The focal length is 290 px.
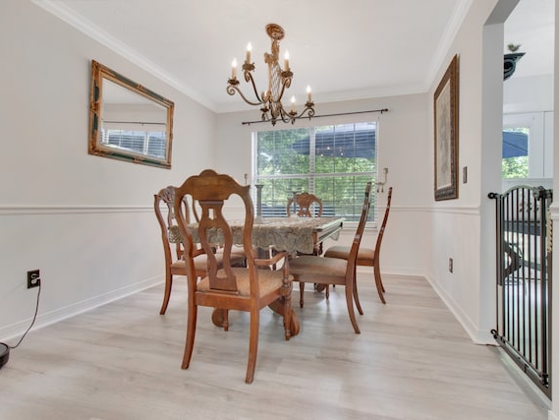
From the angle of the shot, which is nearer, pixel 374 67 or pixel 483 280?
pixel 483 280

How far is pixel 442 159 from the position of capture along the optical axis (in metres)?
2.74

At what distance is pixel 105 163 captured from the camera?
258 cm

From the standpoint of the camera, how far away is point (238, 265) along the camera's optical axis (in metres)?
2.62

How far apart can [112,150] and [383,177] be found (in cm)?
305

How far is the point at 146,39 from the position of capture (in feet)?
8.55

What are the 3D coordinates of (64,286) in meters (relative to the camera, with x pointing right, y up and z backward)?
(-1.66, -0.59, -2.23)

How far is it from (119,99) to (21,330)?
198cm

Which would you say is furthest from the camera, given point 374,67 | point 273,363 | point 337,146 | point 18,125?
point 337,146

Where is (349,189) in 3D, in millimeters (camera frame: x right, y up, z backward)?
(945, 278, -3876)

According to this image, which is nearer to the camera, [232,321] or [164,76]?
[232,321]

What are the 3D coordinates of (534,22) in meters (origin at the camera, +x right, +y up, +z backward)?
(1.97, 1.45, -2.20)

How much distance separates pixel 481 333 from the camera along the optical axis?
1.78 metres

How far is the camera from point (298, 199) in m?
3.38

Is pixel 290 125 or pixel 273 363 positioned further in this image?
pixel 290 125

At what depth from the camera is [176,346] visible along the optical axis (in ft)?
5.79

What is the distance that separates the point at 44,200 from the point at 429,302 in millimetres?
3186

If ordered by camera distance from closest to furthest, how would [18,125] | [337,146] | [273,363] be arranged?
[273,363] → [18,125] → [337,146]

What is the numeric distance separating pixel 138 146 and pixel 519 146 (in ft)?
14.8

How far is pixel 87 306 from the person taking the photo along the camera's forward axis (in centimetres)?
240

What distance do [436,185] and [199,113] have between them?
3.11 m

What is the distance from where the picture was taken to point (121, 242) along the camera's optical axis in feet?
9.06

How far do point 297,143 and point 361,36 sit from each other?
1745 mm
